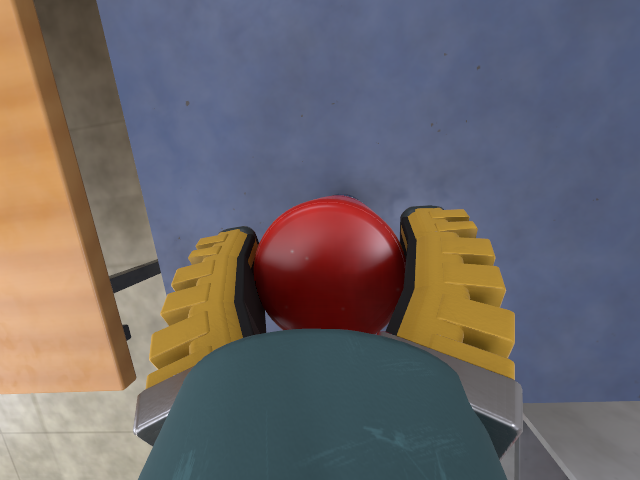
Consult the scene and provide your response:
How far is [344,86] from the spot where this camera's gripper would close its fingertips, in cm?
24.6

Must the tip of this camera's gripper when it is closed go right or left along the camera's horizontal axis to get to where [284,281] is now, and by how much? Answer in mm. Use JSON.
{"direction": "left", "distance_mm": 19}

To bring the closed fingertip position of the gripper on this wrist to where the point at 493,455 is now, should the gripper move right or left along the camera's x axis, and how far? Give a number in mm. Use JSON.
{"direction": "right", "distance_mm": 24}

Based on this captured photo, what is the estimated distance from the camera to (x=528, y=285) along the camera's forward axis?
0.304 metres

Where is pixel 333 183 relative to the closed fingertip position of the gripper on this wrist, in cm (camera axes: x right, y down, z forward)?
(1.2, -7.5, 18.8)

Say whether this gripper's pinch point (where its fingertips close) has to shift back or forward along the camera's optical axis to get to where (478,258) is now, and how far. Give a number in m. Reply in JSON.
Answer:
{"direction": "back", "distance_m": 0.039}

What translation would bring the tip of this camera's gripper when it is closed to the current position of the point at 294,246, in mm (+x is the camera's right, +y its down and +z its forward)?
(-14, -4, -17)

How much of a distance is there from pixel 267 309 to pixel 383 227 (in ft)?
0.192

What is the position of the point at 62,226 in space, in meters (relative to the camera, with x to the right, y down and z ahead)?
(-0.313, -0.016, 0.311)

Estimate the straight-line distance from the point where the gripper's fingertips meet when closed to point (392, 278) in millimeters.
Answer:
32

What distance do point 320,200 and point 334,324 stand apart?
0.167ft

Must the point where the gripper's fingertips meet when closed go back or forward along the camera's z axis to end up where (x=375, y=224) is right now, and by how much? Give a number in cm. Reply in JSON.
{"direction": "back", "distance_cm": 2.1}

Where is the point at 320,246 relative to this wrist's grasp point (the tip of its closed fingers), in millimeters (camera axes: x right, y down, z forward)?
(-4, -4, -18)

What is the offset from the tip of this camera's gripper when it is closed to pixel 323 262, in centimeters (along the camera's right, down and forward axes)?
(-0.3, 0.2, -1.7)

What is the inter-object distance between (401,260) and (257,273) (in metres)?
0.058

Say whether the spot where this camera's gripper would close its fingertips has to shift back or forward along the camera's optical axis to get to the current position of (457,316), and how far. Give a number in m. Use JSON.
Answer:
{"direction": "back", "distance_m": 0.056}

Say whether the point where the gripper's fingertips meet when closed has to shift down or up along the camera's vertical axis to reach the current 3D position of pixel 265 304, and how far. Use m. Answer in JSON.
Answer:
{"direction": "down", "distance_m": 0.020}

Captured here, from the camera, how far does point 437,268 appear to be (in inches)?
3.03

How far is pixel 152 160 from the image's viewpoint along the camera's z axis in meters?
0.325

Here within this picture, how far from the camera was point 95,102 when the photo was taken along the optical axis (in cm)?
105.2
